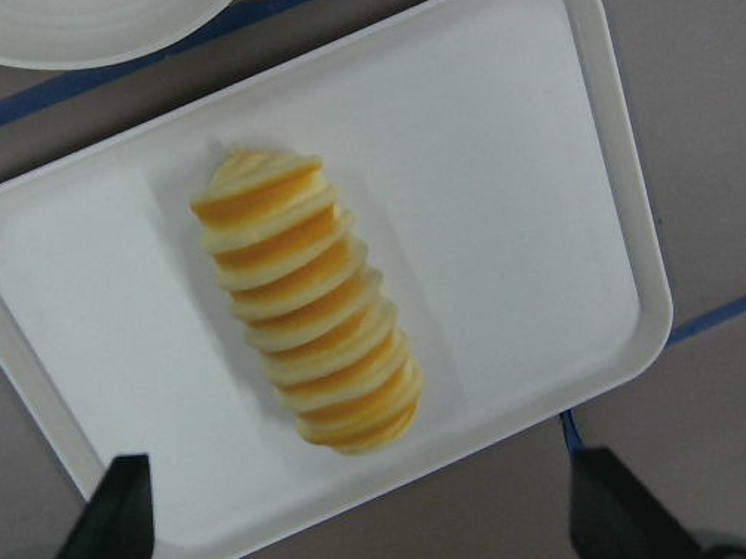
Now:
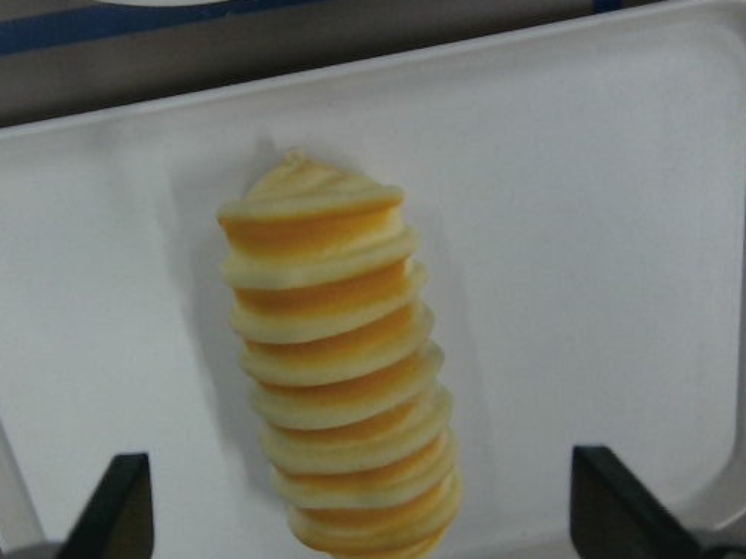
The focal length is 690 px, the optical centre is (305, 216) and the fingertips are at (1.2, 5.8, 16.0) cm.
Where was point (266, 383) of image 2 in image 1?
[252, 321]
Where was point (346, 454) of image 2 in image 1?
[322, 362]
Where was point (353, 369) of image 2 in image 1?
[311, 295]
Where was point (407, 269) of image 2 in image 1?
[335, 214]
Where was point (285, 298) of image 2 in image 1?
[250, 253]
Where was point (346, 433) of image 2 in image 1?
[318, 345]
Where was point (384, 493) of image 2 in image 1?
[358, 385]
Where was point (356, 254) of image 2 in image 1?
[292, 210]
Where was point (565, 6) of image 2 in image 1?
out of view
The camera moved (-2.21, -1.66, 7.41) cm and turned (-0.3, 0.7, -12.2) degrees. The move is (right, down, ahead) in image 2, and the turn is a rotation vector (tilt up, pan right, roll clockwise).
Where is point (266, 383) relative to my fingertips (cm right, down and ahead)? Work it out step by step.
Same point in image 1: (252, 321)
Lens distortion: small
With the camera's turn undone = (252, 321) rotated by (0.3, -0.7, 12.2) degrees = (223, 303)
Shift in y = 303 − 383 = -80 px
Pixels from centre = 303 − 216 = 87 px
Depth = (focal length × move down − pixels from centre × move ahead) / shift = (690 × (-1.66) − 87 × 7.41) / (-80) = (-1145.4 − 644.67) / (-80) = -1790.07 / (-80) = 22.4 cm
Right of the camera = (x − centre x) × depth / focal length = (266 − 305) × 22.4 / 690 = -1.3 cm
Down from the camera = (y − centre y) × depth / focal length = (383 − 216) × 22.4 / 690 = 5.4 cm
Offset = (right, down, depth) − fingertips = (-1.3, 5.4, 22.4) − (1.2, 5.8, 16.0) = (-2.5, -0.4, 6.4) cm
Between the fingers? no
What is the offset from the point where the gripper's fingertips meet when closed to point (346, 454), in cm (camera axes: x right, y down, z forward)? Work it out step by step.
Same point in image 1: (322, 362)
Lens distortion: small
With the camera's turn undone = (322, 362) rotated by (0.3, -0.7, 12.2) degrees = (283, 358)
Shift in y = 358 − 454 = -96 px
Pixels from centre = 358 − 216 = 142 px
Depth = (focal length × move down − pixels from centre × move ahead) / shift = (690 × (-1.66) − 142 × 7.41) / (-96) = (-1145.4 − 1052.22) / (-96) = -2197.62 / (-96) = 22.9 cm
Right of the camera = (x − centre x) × depth / focal length = (346 − 305) × 22.9 / 690 = 1.4 cm
Down from the camera = (y − centre y) × depth / focal length = (454 − 216) × 22.9 / 690 = 7.9 cm
Offset = (right, down, depth) − fingertips = (1.4, 7.9, 22.9) − (1.2, 5.8, 16.0) = (0.2, 2.1, 6.9) cm
Between the fingers? no
